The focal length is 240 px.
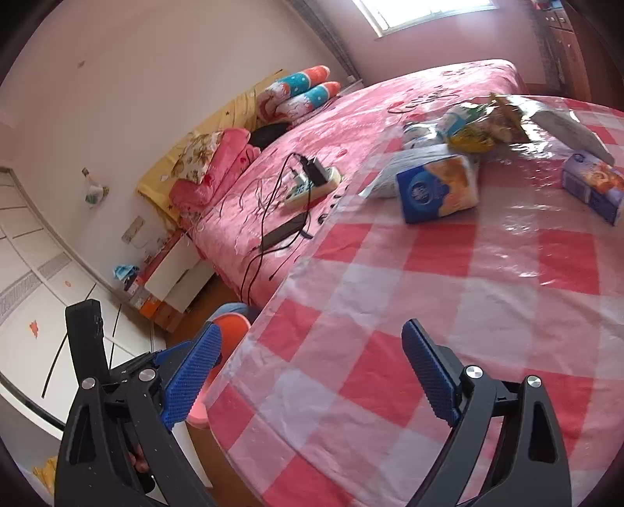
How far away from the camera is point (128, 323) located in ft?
4.581

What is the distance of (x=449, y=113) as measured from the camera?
0.227 metres

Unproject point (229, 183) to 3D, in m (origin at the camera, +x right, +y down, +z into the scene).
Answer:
(-0.572, -0.507, 1.501)

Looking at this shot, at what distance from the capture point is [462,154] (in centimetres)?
20.5

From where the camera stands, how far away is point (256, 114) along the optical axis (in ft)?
6.378

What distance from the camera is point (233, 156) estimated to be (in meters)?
1.505

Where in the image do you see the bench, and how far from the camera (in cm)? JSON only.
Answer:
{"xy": [449, 296], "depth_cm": 15.0}

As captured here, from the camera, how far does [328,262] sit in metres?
0.254

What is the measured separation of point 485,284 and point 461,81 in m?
1.048

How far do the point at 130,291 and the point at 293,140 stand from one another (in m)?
1.624

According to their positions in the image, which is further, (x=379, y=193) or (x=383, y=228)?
(x=379, y=193)

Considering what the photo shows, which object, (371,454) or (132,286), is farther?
(132,286)

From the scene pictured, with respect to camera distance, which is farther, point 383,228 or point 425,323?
point 383,228

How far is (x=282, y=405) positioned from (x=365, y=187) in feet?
0.912

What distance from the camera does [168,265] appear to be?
4.881ft

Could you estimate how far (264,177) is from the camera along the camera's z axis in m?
1.139

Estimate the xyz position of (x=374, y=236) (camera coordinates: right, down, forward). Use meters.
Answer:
(0.061, -0.022, 0.238)

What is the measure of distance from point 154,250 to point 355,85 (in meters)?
2.610
